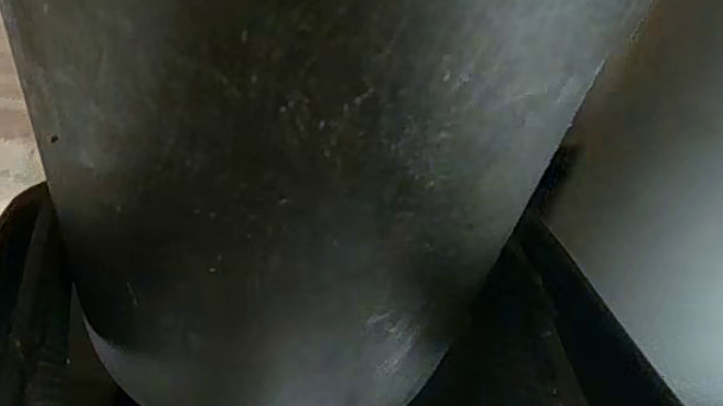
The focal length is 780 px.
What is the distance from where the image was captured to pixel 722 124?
0.402 feet

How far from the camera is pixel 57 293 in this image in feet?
0.358

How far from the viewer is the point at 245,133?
0.072 metres

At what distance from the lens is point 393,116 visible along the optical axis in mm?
72

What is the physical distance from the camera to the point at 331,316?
95mm

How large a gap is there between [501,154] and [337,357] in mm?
37

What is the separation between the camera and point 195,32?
0.211 ft

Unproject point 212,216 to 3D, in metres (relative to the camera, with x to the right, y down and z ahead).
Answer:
(-0.016, 0.001, 0.081)

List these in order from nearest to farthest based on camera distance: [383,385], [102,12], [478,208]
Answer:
1. [102,12]
2. [478,208]
3. [383,385]

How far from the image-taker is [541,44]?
0.072 metres

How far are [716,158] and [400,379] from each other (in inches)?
2.22

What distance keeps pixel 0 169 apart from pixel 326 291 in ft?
0.526

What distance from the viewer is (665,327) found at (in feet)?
0.485

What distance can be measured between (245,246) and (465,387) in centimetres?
8.2

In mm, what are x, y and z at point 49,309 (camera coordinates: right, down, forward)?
(-45, 15, 104)

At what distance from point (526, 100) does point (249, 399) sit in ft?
0.194

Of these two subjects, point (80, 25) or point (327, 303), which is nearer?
point (80, 25)

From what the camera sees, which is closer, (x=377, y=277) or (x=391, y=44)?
(x=391, y=44)

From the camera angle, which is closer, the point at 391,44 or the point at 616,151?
the point at 391,44

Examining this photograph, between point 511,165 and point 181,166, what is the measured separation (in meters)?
0.035

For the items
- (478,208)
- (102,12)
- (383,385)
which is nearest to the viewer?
(102,12)

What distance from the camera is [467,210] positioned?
89mm

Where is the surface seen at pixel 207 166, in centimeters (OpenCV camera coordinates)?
(-1.5, -0.4, 7.5)
